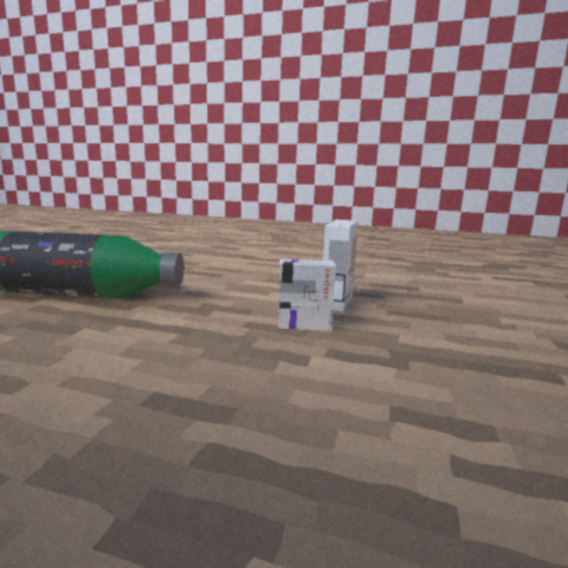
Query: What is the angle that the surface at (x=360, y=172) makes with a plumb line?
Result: 0°
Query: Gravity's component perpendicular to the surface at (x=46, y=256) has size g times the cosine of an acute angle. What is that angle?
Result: 64°
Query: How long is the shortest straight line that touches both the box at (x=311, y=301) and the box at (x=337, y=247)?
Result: 1.2 in
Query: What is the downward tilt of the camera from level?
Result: 15°
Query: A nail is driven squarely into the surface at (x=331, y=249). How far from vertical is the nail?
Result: 90°
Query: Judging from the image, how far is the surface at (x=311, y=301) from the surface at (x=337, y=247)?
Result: 2.4 in
